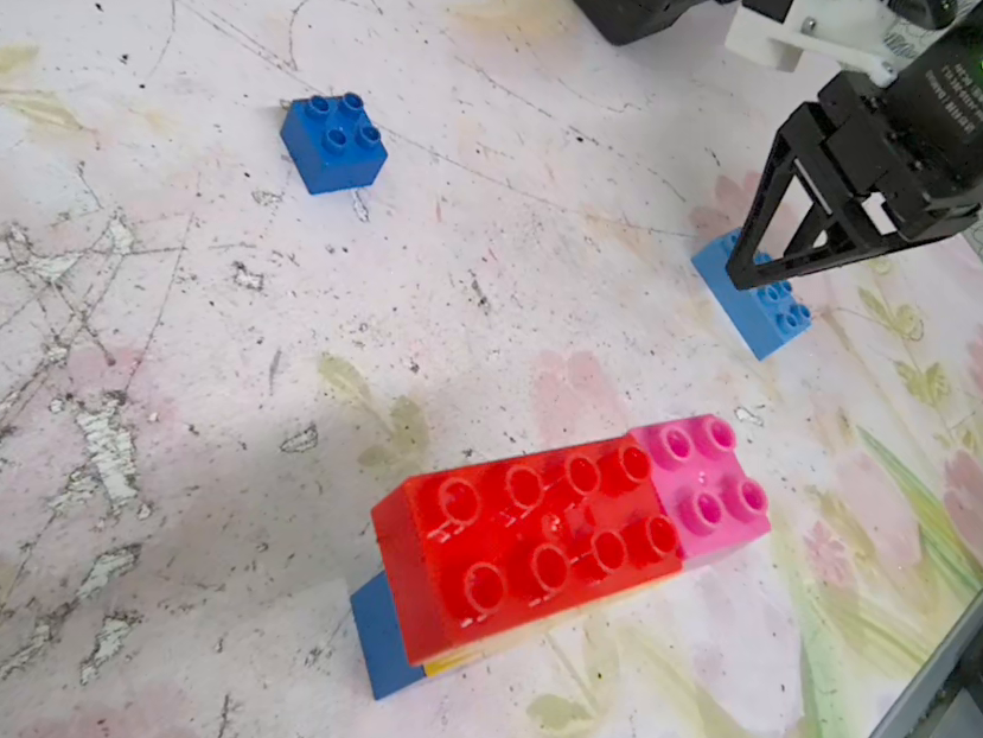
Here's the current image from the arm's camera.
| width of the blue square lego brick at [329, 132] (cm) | 3.6 |
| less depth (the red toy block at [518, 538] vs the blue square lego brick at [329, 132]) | red toy block |
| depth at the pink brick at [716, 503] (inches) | 7.4 |
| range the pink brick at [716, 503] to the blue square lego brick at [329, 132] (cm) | 21.0 |
